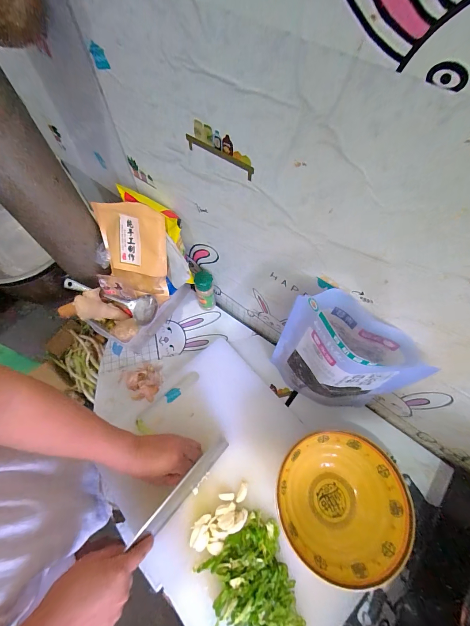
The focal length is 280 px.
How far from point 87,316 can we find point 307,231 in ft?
1.45

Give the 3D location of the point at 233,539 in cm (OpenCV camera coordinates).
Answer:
(-0.2, 34.6, 42.5)

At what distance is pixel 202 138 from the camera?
1.054 ft

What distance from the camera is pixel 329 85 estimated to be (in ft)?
0.67

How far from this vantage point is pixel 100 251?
53.0 cm

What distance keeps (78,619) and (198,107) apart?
556mm

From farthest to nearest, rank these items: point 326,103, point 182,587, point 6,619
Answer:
point 182,587, point 6,619, point 326,103

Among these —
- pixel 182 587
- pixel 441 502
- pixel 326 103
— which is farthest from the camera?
pixel 441 502

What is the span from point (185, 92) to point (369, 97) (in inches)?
7.94

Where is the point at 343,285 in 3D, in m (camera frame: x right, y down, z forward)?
(0.134, -0.034, 0.345)

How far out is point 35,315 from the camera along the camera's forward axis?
1.10 m

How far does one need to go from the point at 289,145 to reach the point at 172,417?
0.48 m

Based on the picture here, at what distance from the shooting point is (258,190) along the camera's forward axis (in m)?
0.32

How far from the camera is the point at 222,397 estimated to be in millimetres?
544

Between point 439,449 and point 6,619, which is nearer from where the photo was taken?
point 6,619

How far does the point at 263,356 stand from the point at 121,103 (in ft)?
1.58

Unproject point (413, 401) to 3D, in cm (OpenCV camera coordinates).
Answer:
(27.9, 13.9, 43.4)

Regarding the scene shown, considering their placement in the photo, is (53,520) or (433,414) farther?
(433,414)

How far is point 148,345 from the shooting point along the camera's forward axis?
0.61 m

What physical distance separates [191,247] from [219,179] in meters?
0.22

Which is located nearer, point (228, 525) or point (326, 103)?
point (326, 103)

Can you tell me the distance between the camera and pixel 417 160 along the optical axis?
19.9 centimetres

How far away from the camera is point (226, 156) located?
31.5 cm
